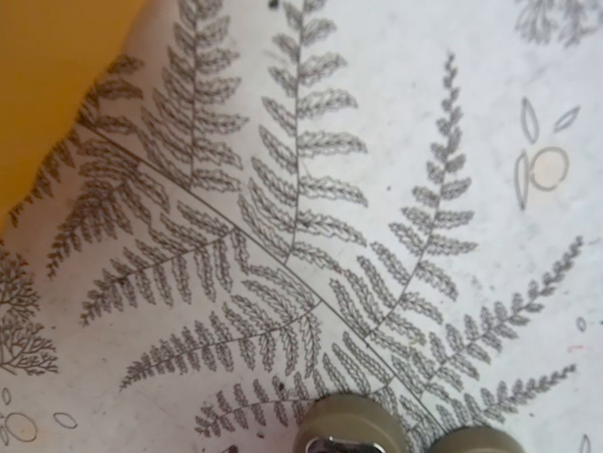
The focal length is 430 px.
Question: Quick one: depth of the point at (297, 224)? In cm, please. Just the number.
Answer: 9.5

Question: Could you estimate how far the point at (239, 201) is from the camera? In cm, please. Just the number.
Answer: 9.6

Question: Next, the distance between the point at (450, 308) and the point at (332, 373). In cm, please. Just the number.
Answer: 3.1

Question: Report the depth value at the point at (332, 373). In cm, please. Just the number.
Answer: 10.2

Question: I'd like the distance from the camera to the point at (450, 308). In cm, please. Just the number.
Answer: 9.4

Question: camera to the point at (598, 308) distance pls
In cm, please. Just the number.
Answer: 9.0

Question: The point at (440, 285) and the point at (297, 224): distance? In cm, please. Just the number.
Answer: 3.4

